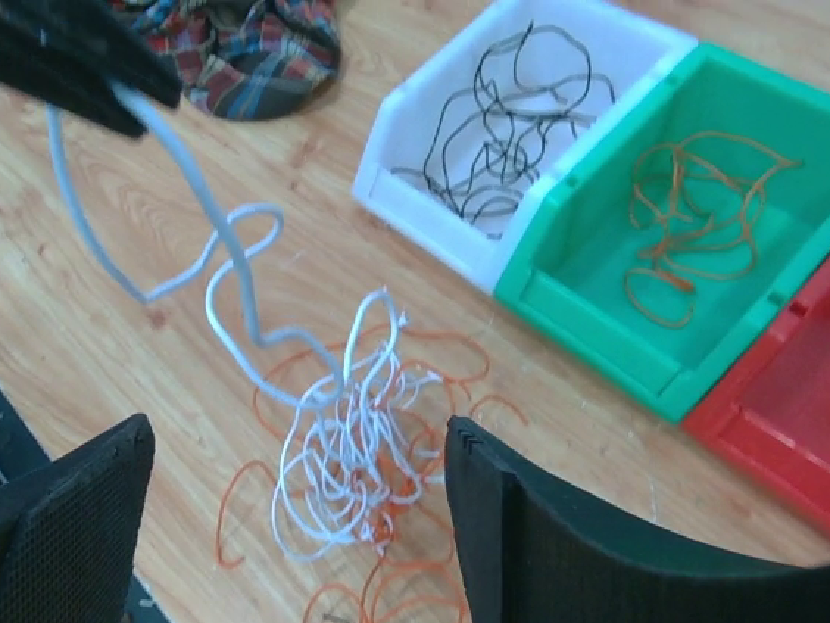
<question>Is the claw currently positioned right of the red plastic bin located at [827, 413]?
A. Yes
B. No</question>
<answer>B.</answer>
<question>The direction from the red plastic bin located at [827, 413] to the white rectangular bin located at [458, 131] in the image: down or up?
A. up
B. down</question>
<answer>A.</answer>
<question>From the white rectangular bin located at [458, 131], is the gripper toward the left or right edge of the image?
A. right
B. left</question>
<answer>B.</answer>
